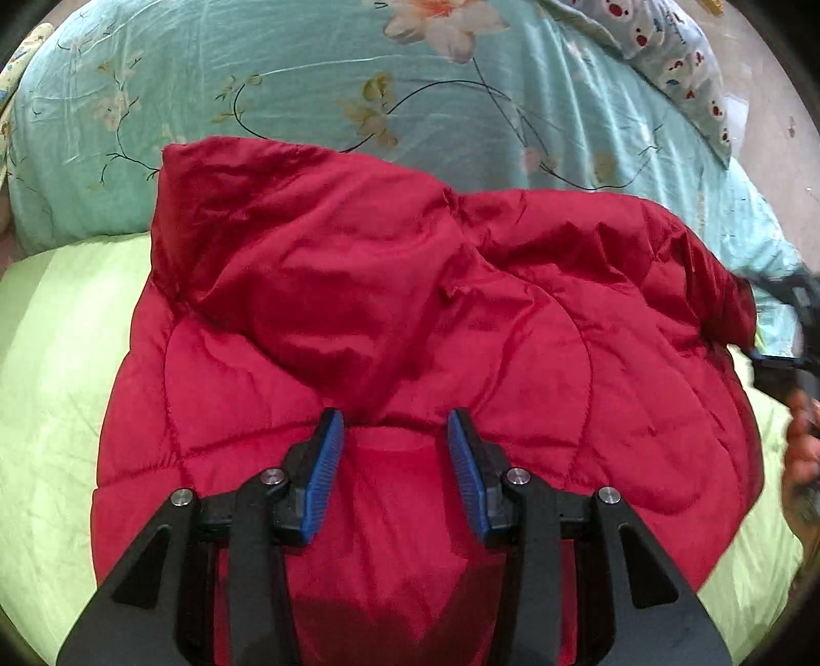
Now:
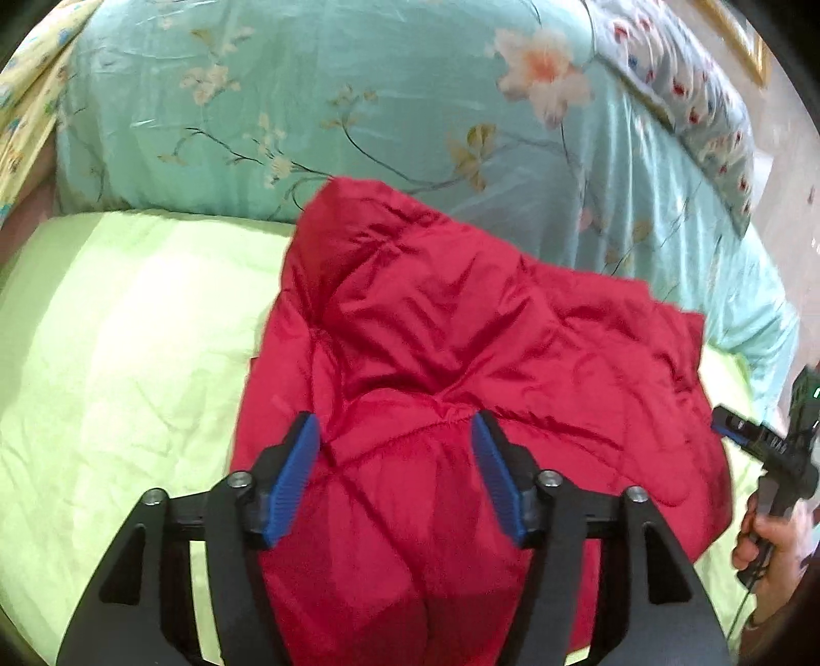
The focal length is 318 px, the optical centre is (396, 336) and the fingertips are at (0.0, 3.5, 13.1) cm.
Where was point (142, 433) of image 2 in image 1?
[78, 445]
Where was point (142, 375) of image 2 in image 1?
[79, 390]
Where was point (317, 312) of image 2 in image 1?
[184, 289]
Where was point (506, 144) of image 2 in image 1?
[409, 91]
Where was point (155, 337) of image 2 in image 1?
[89, 351]
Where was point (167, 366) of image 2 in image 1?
[98, 376]
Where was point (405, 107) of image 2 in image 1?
[291, 80]
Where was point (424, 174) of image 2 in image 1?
[325, 141]
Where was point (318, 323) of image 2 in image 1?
[188, 303]
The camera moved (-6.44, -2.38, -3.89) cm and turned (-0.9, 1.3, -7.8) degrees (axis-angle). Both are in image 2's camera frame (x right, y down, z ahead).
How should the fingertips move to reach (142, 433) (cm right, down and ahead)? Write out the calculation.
In image 1: (78, 445)
Lens distortion: too large to triangulate
Depth by eye ≈ 16.7 cm
Right of the camera ≈ -18.5 cm
Down from the camera ≈ 7.1 cm
From the fingertips = (right, down, depth) - fingertips = (-18.5, 7.1, 16.7) - (0.0, 3.5, 13.1) = (-18.5, 3.6, 3.6) cm
Between the fingers? no
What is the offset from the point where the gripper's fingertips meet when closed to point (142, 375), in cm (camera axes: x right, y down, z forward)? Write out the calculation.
In image 1: (79, 390)
Lens distortion: too large to triangulate
Depth by eye ≈ 18.9 cm
Right of the camera ≈ -19.9 cm
Down from the camera ≈ 3.1 cm
From the fingertips = (right, down, depth) - fingertips = (-19.9, 3.1, 18.9) - (0.0, 3.5, 13.1) = (-19.9, -0.4, 5.8) cm
Between the fingers? no
